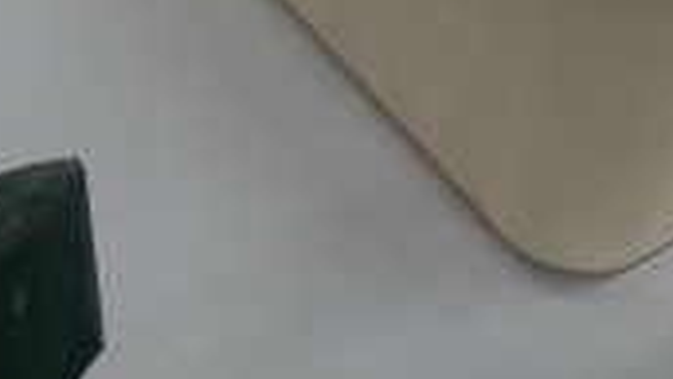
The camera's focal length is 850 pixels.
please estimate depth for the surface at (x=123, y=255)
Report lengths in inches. Approx. 8.2 inches
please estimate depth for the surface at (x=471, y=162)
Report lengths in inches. Approx. 7.8 inches
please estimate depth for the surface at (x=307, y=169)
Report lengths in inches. Approx. 8.9 inches
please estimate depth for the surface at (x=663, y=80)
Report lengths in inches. Approx. 5.6 inches
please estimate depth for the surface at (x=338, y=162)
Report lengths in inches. Approx. 9.0 inches
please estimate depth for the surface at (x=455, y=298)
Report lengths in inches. Approx. 7.7 inches
